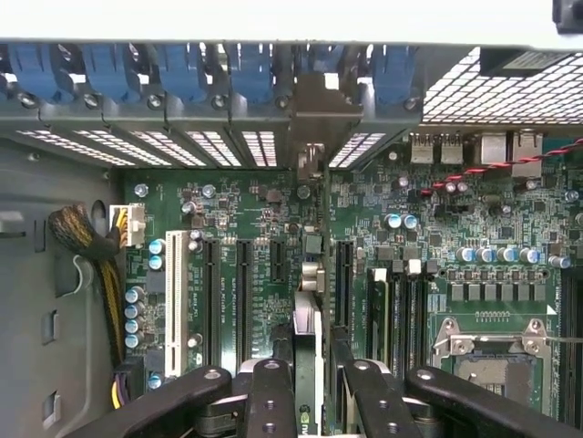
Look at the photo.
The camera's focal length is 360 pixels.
**Question:** At what distance from the camera does the green motherboard at column 237, row 211 appear?
[A] 22.2 centimetres
[B] 43.9 centimetres
[C] 31.3 centimetres
[D] 15.8 centimetres
**Answer:** A

**Question:** ok so the gpu at column 308, row 315 and the spot at column 536, row 290, which one is further away from the camera in this shot
[A] the spot at column 536, row 290
[B] the gpu at column 308, row 315
**Answer:** A

**Question:** how far is the green motherboard at column 237, row 211 from the gpu at column 308, row 315 in real life
[A] 17.3 centimetres
[B] 10.0 centimetres
**Answer:** B

**Question:** Depth of the spot at column 130, row 281 from the viewer?
[A] 22.1 centimetres
[B] 11.4 centimetres
**Answer:** A

**Question:** how far is it the spot at column 237, row 177 to the spot at column 258, row 256
[A] 3.0 centimetres
[B] 14.8 centimetres
[C] 8.7 centimetres
[D] 5.1 centimetres
**Answer:** D

**Question:** what's the real distance the spot at column 399, row 337 to the spot at column 130, row 281
[A] 7.5 centimetres
[B] 17.0 centimetres
[C] 5.0 centimetres
[D] 11.3 centimetres
**Answer:** B

**Question:** Q: distance between the spot at column 154, row 232 and the spot at column 170, row 147?
[A] 8.2 centimetres
[B] 12.3 centimetres
**Answer:** A

